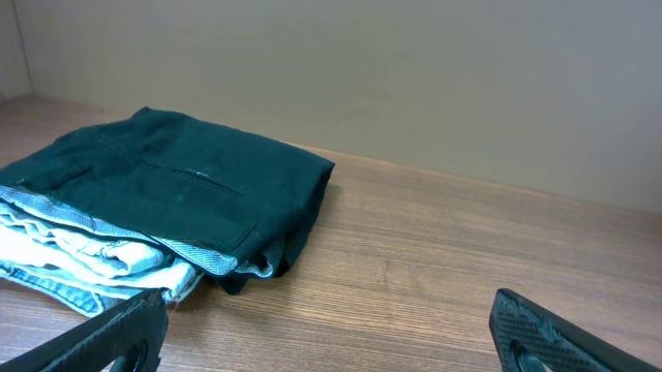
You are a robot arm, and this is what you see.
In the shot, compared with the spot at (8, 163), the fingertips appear lower.
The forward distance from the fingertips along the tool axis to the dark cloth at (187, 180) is 23 centimetres.
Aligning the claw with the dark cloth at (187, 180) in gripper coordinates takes 14 centimetres to the left and 7 centimetres down.
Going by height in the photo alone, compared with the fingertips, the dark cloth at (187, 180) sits higher.
